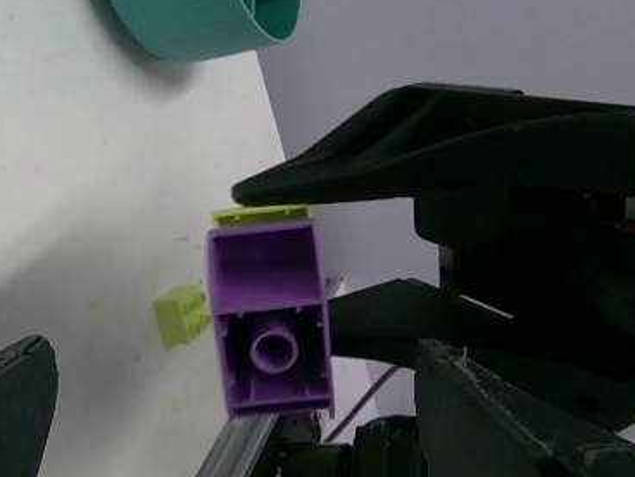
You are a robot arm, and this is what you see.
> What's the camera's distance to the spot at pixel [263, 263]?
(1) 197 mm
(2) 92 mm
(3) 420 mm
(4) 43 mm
1
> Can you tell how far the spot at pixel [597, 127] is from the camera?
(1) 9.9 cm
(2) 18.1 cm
2
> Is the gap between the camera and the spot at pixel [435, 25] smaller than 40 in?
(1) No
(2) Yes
2
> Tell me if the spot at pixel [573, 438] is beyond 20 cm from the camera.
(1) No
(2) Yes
1
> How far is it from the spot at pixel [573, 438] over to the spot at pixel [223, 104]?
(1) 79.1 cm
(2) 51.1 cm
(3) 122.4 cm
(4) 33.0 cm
2
